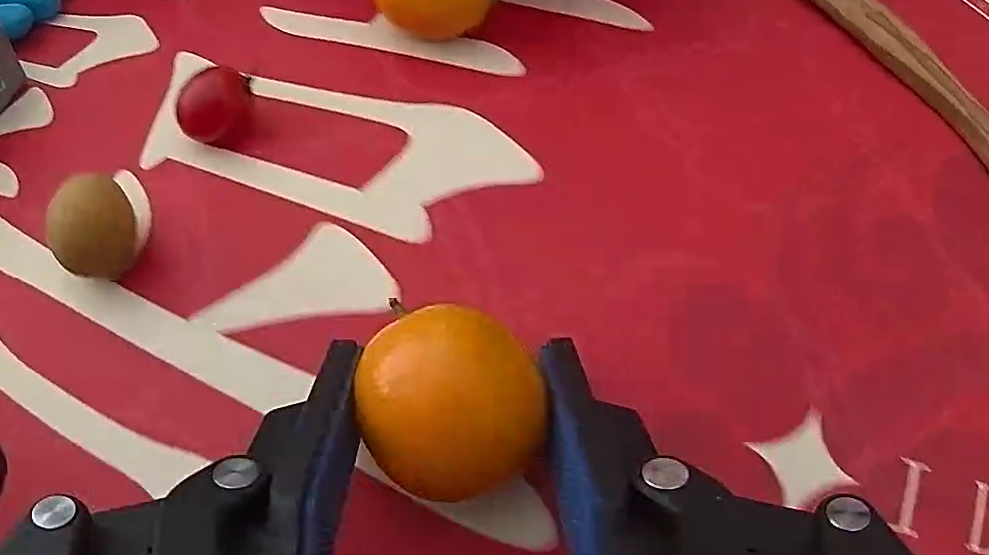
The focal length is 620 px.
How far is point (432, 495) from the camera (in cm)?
9.8
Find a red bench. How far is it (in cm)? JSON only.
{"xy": [746, 216], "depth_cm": 14.9}
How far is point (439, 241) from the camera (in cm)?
14.9
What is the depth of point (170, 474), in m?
0.114
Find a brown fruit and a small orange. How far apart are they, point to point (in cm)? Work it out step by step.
Brown fruit: pixel (94, 228), depth ≈ 13.3 cm
Small orange: pixel (452, 400), depth ≈ 9.1 cm
Difference in the image plane ≈ 9.1 cm
Depth difference = 13.3 - 9.1 = 4.2 cm
Distance = sqrt(difference in the image plane^2 + depth difference^2) = sqrt(9.1^2 + 4.2^2) = 10.0 cm
